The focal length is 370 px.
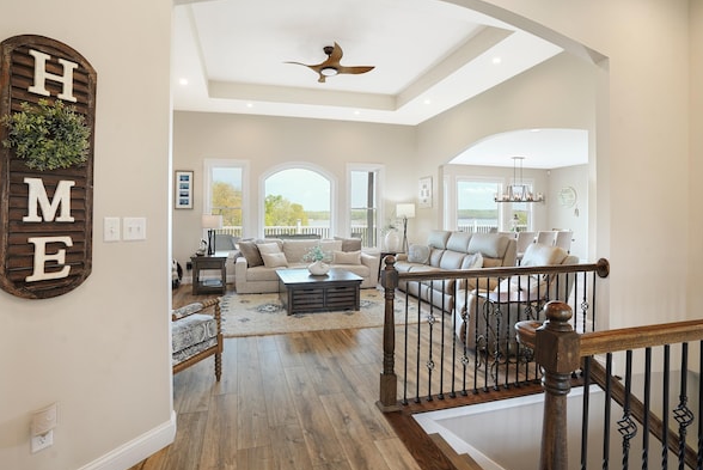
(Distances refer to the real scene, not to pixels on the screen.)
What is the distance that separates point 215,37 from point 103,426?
178 inches

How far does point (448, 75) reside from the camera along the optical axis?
5.32 meters

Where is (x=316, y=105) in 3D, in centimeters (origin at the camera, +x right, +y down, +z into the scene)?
(-64, -231, 665)

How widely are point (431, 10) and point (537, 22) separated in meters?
1.33

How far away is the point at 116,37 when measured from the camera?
1.80m

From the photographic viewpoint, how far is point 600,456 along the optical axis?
124 inches

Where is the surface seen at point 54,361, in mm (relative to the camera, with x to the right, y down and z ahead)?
(-1314, 560, 1613)

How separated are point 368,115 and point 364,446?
6280 mm

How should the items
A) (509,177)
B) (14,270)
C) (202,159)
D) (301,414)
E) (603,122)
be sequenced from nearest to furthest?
1. (14,270)
2. (301,414)
3. (603,122)
4. (202,159)
5. (509,177)

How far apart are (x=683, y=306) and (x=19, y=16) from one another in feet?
15.1

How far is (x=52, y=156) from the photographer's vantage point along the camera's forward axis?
1488mm

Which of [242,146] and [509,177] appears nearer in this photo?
[242,146]

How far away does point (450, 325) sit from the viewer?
14.5 ft

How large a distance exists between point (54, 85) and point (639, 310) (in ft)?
13.2

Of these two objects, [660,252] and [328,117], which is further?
[328,117]

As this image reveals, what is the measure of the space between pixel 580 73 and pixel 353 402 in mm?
4240

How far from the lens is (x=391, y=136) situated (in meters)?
7.96

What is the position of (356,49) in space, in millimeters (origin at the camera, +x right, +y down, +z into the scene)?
(67, -2512, 5059)

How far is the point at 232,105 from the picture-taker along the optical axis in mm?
6672

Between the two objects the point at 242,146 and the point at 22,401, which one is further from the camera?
the point at 242,146

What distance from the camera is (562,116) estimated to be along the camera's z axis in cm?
451

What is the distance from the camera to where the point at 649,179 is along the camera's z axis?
298 centimetres

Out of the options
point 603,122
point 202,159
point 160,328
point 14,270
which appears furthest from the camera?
point 202,159
